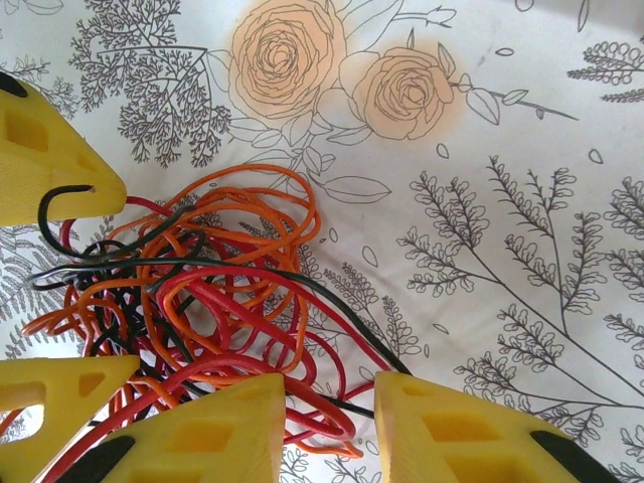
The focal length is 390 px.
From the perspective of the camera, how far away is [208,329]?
137 millimetres

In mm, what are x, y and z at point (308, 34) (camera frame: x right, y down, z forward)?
(-5, -64, 122)

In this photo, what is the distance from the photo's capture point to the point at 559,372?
104mm

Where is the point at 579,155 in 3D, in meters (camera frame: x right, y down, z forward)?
(0.065, -0.022, 0.100)

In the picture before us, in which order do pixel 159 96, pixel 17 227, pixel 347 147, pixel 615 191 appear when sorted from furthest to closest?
pixel 17 227 → pixel 159 96 → pixel 347 147 → pixel 615 191

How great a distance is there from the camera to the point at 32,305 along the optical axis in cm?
16.9

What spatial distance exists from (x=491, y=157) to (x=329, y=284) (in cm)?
6.0

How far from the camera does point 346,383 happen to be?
0.408 ft

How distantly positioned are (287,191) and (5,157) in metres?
0.07

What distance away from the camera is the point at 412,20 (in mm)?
111

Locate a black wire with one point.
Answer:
(357, 319)

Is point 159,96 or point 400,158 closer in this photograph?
point 400,158

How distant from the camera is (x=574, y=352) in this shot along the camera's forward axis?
10.3cm

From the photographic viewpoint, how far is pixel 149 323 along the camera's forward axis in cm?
12.2

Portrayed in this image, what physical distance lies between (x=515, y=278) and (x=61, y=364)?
0.11 m

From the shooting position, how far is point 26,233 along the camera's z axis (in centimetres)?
16.8

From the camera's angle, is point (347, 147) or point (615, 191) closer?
point (615, 191)

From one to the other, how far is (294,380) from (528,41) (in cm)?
10.6
